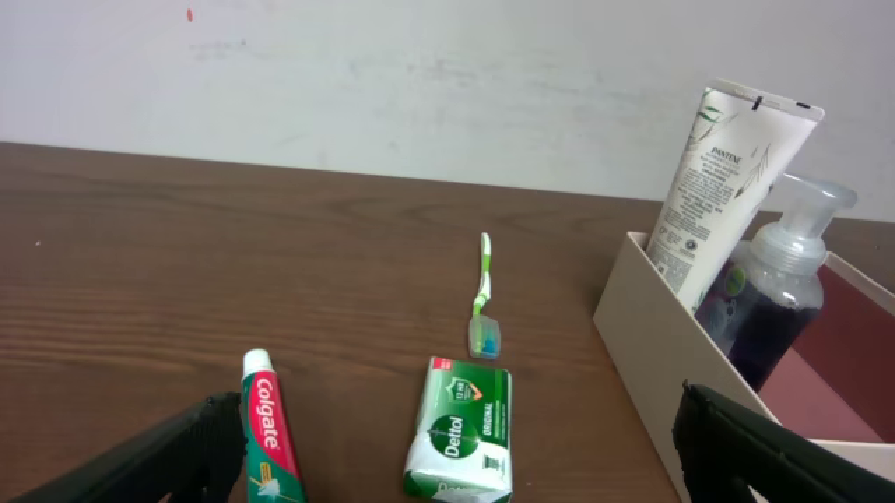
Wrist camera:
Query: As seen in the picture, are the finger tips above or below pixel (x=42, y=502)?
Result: above
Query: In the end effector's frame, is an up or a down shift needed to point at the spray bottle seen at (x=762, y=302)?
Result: down
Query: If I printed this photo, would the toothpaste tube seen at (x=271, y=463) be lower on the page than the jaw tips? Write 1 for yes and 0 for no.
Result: 1
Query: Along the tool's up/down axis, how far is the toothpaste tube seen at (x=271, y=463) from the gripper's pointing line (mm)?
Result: down 130 millimetres
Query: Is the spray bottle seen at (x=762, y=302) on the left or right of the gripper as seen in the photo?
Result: right
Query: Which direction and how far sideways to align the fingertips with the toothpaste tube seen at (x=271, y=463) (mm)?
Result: left 93 millimetres
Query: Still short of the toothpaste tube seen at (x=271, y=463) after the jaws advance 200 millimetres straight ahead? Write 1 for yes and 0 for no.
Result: 0
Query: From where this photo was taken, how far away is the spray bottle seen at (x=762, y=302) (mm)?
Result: 298 millimetres
